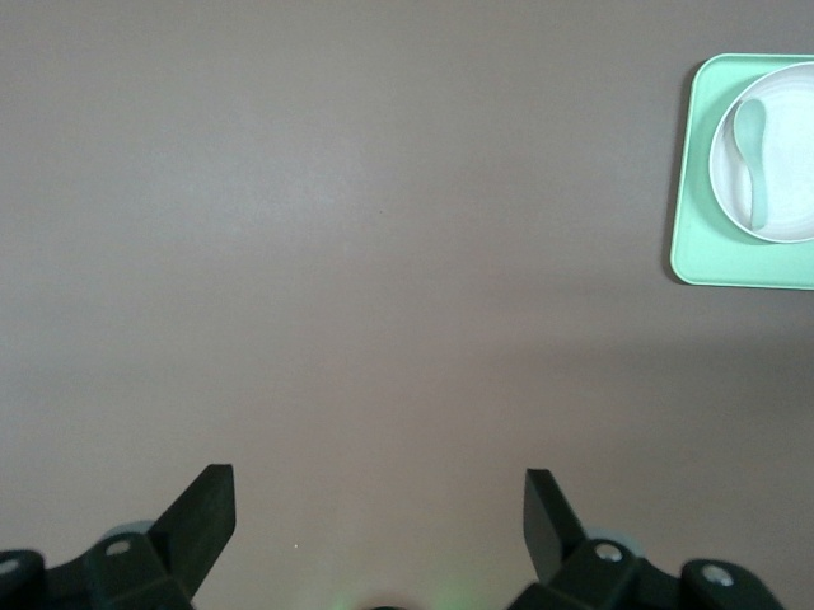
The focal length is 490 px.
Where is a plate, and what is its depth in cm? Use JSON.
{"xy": [784, 89], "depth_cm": 56.9}
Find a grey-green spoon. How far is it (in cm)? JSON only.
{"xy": [751, 115], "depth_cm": 57.5}
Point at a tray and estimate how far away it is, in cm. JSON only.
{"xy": [714, 253], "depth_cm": 60.5}
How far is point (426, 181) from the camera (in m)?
0.610
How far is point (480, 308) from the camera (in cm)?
63.1
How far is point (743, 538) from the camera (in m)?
0.662
